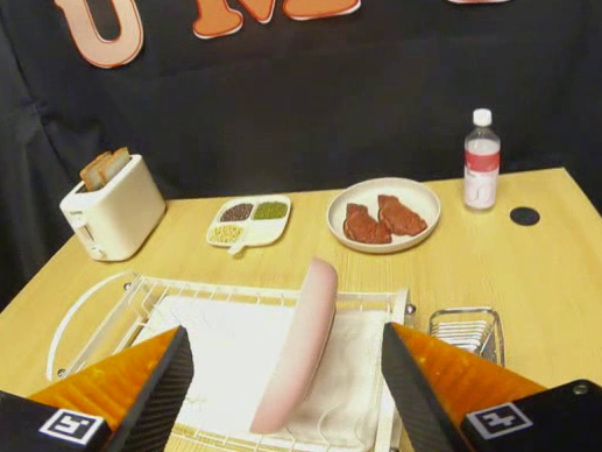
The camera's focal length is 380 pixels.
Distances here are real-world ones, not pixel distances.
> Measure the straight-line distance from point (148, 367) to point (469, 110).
Roughly 697 millimetres.
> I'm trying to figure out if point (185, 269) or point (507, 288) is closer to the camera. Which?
Point (507, 288) is closer to the camera.
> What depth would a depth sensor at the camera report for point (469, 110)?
Depth: 629 millimetres.
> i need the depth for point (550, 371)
I'd say 328 millimetres.
